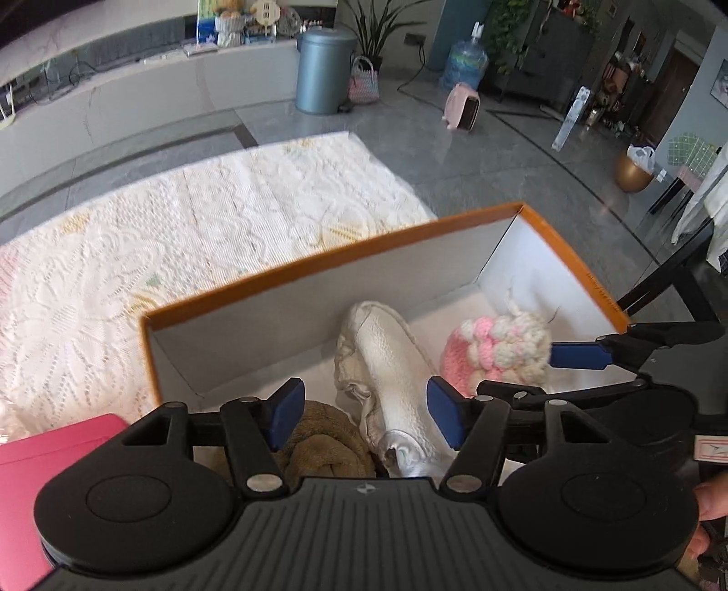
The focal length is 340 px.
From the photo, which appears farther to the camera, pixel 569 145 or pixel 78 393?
pixel 569 145

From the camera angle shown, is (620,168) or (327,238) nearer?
(327,238)

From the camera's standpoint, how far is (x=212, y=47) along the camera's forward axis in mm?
1061

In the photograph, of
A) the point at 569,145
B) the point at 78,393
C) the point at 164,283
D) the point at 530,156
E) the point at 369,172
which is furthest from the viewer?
the point at 569,145

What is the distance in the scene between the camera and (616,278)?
1.127 m

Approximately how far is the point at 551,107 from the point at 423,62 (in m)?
1.460

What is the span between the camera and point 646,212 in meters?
1.655

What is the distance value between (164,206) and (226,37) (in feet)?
4.414

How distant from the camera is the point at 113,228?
0.301m

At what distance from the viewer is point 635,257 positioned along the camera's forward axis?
1276mm

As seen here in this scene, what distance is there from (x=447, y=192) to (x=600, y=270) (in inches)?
27.86

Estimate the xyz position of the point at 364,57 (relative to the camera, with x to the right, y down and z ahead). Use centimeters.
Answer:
(0.2, -117.4, 130.7)

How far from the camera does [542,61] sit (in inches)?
71.82

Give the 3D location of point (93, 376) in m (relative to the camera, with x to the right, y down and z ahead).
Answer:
(-0.226, 0.060, 0.213)

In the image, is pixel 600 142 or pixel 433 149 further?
pixel 600 142

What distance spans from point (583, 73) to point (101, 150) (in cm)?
382.4

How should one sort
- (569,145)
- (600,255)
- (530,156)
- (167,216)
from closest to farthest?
1. (167,216)
2. (600,255)
3. (530,156)
4. (569,145)

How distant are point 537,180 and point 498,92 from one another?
1.108 meters

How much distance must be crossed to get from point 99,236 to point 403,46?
2.089 m

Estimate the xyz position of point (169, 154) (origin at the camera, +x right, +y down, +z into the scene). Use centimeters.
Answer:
(-73.5, -56.8, 104.1)

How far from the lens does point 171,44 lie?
1.031 m

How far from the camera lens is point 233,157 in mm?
401

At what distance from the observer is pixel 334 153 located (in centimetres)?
44.1
